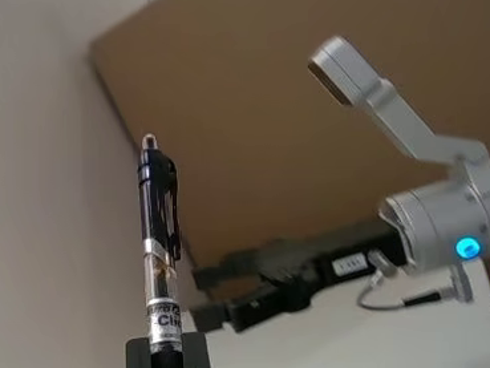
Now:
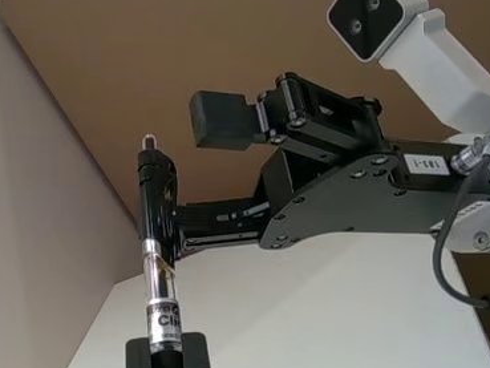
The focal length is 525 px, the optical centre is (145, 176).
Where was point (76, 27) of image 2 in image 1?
[158, 76]
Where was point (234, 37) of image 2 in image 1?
[302, 97]
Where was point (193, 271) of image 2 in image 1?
hidden
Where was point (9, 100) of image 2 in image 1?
[92, 135]
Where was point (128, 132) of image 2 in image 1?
[195, 175]
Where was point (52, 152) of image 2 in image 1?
[124, 186]
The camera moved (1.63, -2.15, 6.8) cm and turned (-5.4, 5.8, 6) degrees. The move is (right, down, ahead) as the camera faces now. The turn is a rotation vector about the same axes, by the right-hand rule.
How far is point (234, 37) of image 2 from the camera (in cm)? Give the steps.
Same point in image 1: (302, 97)
Lens distortion: small
Corrected for the turn = (302, 97) rotated by (5.4, -5.8, -6) degrees = (237, 35)
Disparity in x = 237 - 234 = 3 px, too small to triangulate
Estimated depth ≈ 70.6 cm
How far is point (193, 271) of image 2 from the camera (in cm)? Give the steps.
Same point in image 1: hidden, so can't triangulate
Estimated depth ≈ 75.4 cm
